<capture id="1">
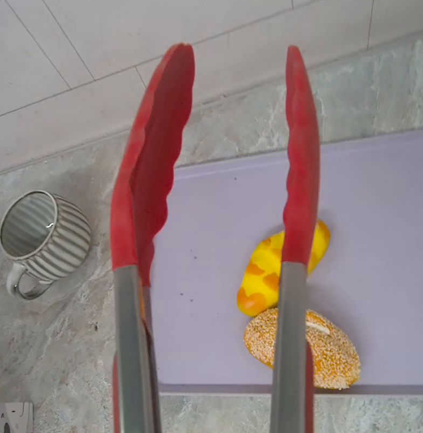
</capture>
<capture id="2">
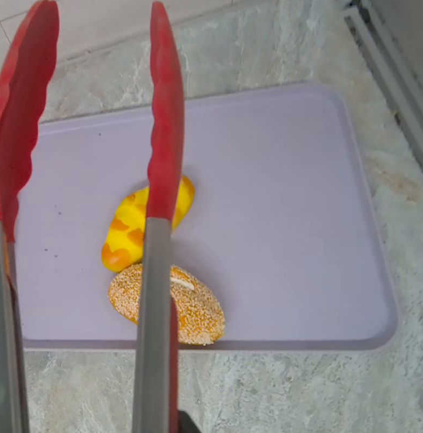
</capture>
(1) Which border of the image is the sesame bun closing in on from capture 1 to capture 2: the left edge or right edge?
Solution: Left edge.
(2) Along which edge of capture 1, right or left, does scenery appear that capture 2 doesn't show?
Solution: Left.
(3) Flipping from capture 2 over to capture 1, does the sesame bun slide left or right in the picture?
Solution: Right.
